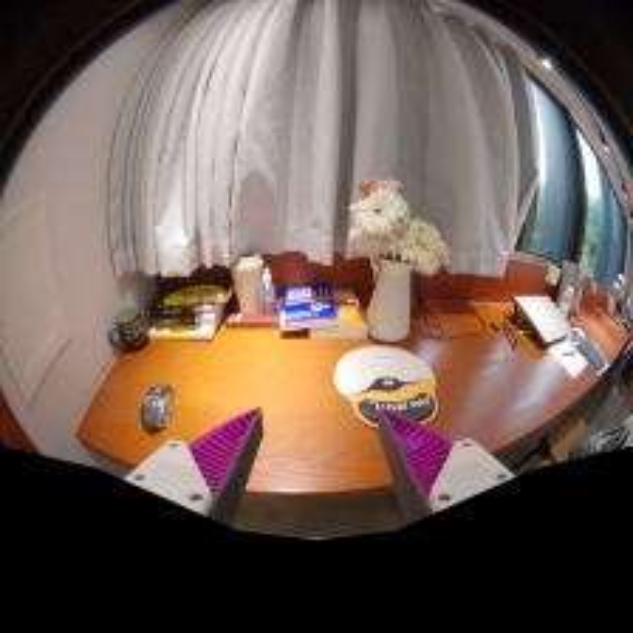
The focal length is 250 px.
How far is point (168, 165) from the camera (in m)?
0.42
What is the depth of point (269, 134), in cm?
45.5
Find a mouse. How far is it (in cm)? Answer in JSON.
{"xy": [156, 408], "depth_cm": 37.8}
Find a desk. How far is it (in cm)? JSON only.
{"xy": [284, 397], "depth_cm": 47.2}
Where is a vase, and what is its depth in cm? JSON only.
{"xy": [391, 295], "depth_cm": 58.5}
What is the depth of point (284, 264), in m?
0.76
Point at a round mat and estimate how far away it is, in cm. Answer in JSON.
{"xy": [385, 377], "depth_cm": 51.5}
